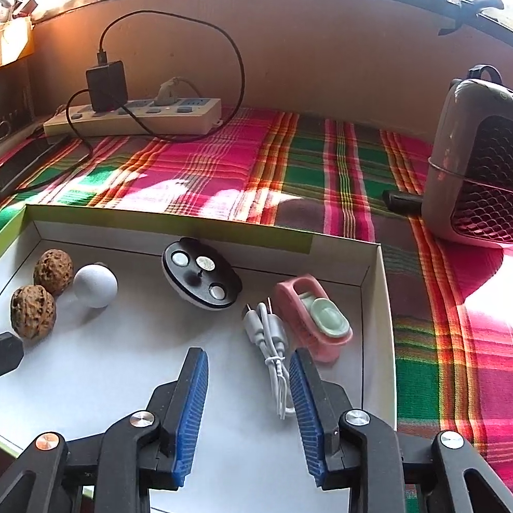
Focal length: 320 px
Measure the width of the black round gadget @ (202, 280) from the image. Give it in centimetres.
4.6 cm
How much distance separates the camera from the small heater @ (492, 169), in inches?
6.5 in
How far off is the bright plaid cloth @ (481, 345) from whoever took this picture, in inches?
6.3 in
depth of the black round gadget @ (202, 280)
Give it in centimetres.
16.6 cm
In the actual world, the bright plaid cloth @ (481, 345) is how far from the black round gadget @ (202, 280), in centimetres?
17.7 cm
